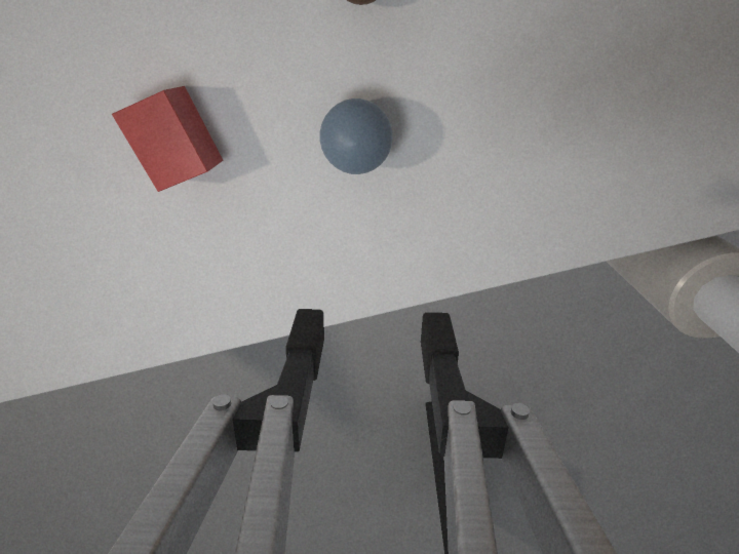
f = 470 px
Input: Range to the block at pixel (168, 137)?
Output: About 35.6 centimeters.
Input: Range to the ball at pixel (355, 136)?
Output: About 33.9 centimeters.
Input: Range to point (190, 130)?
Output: About 36.1 centimeters.
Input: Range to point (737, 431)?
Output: About 175.5 centimeters.
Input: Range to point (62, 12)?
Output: About 35.7 centimeters.
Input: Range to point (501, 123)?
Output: About 38.6 centimeters.
